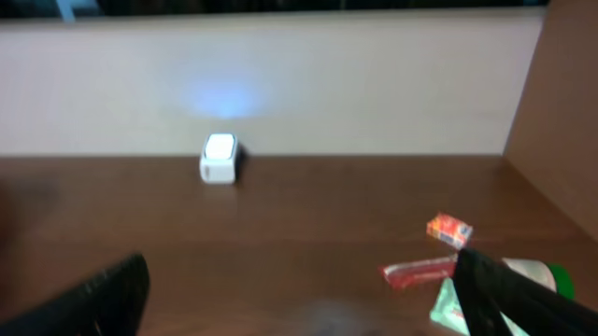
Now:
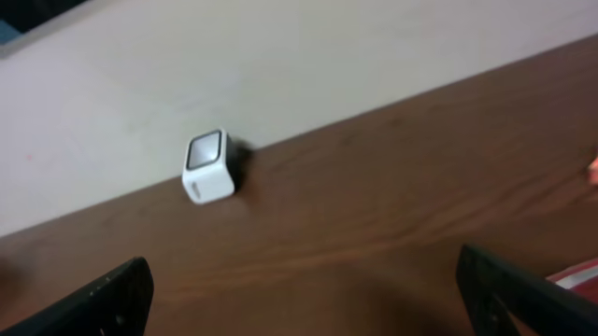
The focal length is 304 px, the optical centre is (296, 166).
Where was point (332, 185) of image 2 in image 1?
[299, 196]
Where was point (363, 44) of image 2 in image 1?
[343, 114]
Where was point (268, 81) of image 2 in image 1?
[276, 115]
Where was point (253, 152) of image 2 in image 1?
[248, 156]
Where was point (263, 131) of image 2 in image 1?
[260, 144]
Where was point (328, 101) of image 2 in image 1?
[310, 140]
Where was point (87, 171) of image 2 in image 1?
[114, 129]
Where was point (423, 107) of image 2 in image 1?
[366, 165]
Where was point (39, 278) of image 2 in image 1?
[70, 201]
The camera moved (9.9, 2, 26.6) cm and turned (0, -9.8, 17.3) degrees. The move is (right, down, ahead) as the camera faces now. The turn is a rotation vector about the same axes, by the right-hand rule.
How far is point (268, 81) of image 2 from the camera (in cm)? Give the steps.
Match in image 1: (276, 115)
Lens distortion: small
Without the rotation = (276, 115) rotated by (0, 9.8, -17.3) degrees = (313, 115)
Parallax in x = 313 - 268 = 45 px
Pixels from centre = 313 - 296 = 17 px
Depth = (focal length × move right - pixels from centre × move ahead) / parallax = (304 × 9.9 - 17 × 26.6) / 45 = (3009.6 - 452.2) / 45 = 2557.4 / 45 = 56.8 cm
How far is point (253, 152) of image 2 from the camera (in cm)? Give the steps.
Match in image 1: (248, 156)
Lens distortion: small
Without the rotation = (248, 156) rotated by (0, 9.8, -17.3) degrees = (299, 163)
Parallax in x = 299 - 253 = 46 px
Pixels from centre = 299 - 296 = 3 px
Depth = (focal length × move right - pixels from centre × move ahead) / parallax = (304 × 9.9 - 3 × 26.6) / 46 = (3009.6 - 79.8) / 46 = 2929.8 / 46 = 63.7 cm
